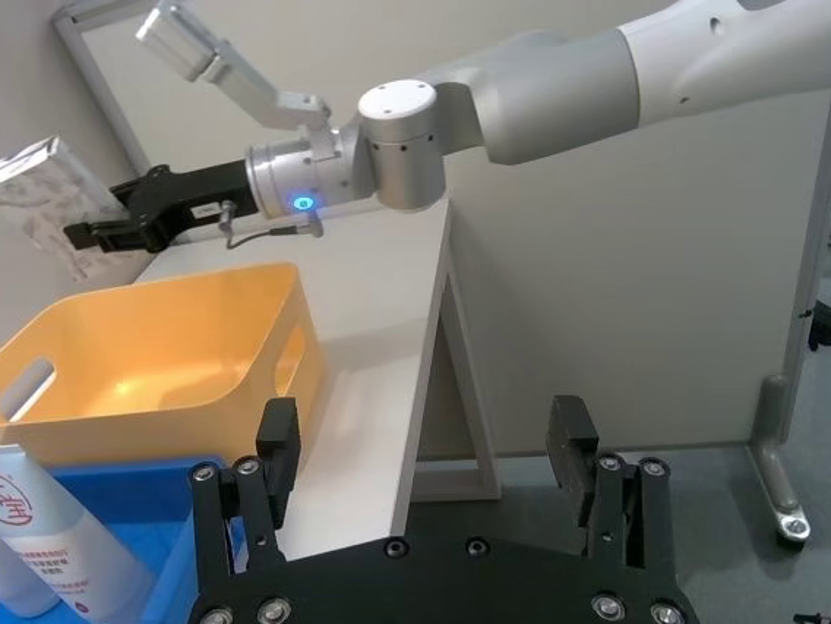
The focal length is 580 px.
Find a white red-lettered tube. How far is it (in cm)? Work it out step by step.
Location: (44, 533)
Endpoints: (21, 557), (78, 500)
Apparent size = √((78 - 21)² + (557 - 500)²) = 81 px
Actual size ≈ 5.4 cm
Distance from the camera = focal length × actual size / apparent size = 580 × 5.4 / 81 = 38.7 cm
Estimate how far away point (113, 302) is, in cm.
61.5
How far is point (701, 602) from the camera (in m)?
1.037
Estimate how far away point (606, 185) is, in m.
0.842
